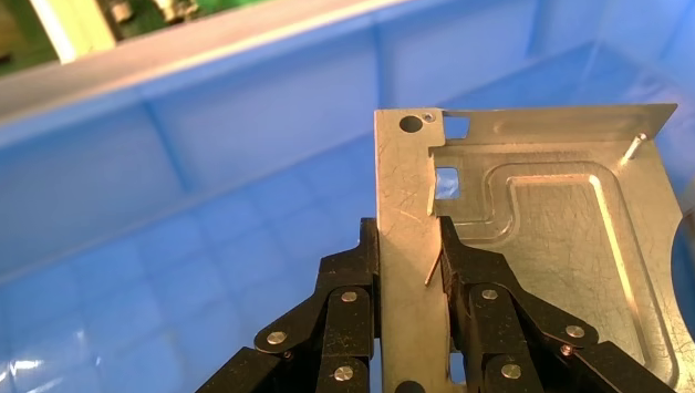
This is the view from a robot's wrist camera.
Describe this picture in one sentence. A black gripper holds a thin, bent sheet-metal part with holes and a raised pattern above a blue plastic bin.
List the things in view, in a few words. Black gripper, metal part, blue bin
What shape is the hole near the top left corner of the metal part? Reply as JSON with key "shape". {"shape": "round"}
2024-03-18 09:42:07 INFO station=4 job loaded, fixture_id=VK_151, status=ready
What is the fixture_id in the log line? VK_151
Tell me how far it is between the silver bracket at (x=545, y=230) and the spot at pixel (x=396, y=154). Reply in plain English. The real-world distance between the silver bracket at (x=545, y=230) and the spot at pixel (x=396, y=154) is approximately 63 millimeters.
How far into the scene is the silver bracket at (x=545, y=230), counting from the camera? Reply in plain English. The silver bracket at (x=545, y=230) has a depth from the camera of 176 millimeters.
